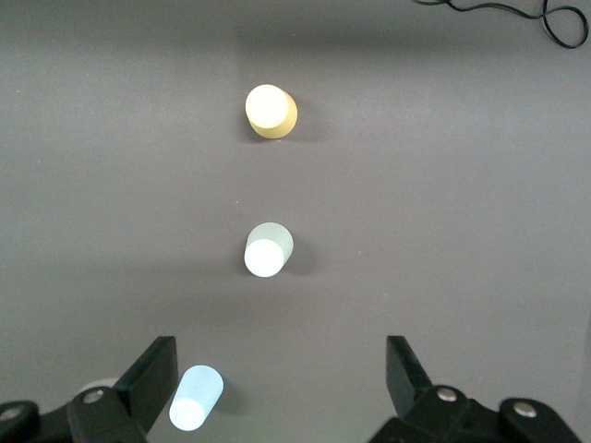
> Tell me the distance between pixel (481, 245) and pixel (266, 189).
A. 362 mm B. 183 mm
A
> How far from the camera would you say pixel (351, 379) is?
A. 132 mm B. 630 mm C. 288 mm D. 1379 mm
B
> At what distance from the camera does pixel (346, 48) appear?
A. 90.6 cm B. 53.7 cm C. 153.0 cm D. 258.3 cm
B
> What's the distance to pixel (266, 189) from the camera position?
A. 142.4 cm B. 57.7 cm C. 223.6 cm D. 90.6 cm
B
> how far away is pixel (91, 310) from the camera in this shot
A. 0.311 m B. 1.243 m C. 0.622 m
C
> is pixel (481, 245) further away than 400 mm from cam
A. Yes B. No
A
